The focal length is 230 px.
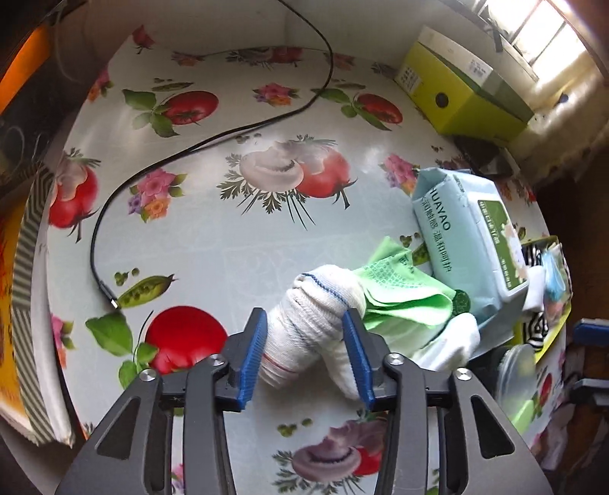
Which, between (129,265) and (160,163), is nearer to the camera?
(129,265)

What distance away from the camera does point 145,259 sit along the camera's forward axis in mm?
154

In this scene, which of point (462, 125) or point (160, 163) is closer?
point (160, 163)

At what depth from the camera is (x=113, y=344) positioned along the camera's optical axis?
0.129 m

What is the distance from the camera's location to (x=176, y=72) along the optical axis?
0.213 metres

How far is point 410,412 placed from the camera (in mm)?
52

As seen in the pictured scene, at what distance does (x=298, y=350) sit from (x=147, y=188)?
18.4cm

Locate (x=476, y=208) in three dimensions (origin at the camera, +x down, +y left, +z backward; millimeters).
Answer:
(-39, -143, -151)

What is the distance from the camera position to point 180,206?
0.172m

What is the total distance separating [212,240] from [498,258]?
0.742ft

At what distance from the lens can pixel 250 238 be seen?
17.5cm

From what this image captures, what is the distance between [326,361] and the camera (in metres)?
0.144

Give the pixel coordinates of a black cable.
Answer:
[213, 141]

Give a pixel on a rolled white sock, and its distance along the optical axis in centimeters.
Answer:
(304, 323), 12.7 centimeters

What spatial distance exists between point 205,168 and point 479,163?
1.236ft

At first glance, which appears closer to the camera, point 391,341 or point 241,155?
point 391,341

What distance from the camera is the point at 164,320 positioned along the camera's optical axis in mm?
145

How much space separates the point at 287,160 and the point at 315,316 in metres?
0.145

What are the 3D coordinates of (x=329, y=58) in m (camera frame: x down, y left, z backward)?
(-0.329, -0.045, -0.286)
